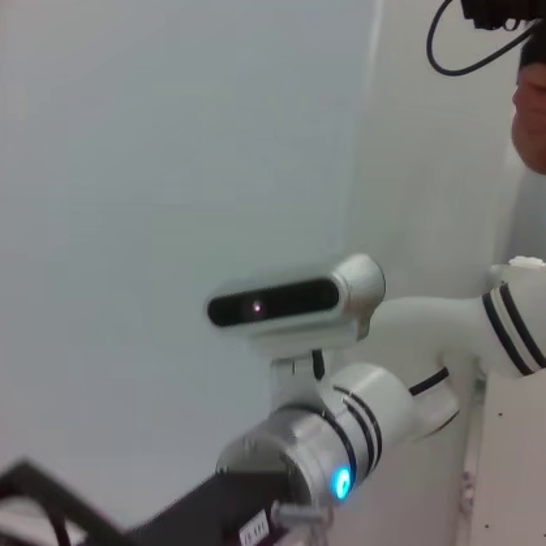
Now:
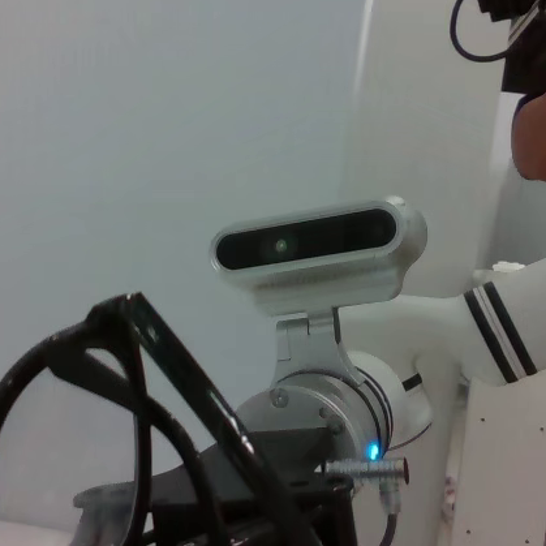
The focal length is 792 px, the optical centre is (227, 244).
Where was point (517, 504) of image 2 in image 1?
[536, 499]
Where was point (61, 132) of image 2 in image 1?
[79, 137]
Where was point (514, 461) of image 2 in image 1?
[532, 456]
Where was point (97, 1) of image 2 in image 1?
[112, 10]
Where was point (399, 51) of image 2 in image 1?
[412, 49]
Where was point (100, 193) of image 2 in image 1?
[117, 196]
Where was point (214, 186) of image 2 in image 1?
[228, 189]
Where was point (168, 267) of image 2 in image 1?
[184, 268]
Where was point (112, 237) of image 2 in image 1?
[129, 239]
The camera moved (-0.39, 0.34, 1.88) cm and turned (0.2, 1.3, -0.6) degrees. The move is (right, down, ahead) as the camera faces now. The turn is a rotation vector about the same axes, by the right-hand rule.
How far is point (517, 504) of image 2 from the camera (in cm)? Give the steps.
Same point in image 1: (536, 499)
Lens distortion: small
With the camera's turn undone = (536, 499) rotated by (-0.2, -1.3, 0.6) degrees = (513, 503)
Disparity in x = 513 − 517 = -4 px, too small to triangulate
Depth ≈ 172.5 cm
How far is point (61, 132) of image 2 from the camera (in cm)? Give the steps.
Same point in image 1: (79, 137)
Lens distortion: small
With the camera's turn undone = (79, 137) rotated by (-0.2, -1.3, 0.6) degrees = (62, 138)
Disparity in y = 138 − 132 = 6 px, too small to triangulate
Depth ≈ 78.3 cm
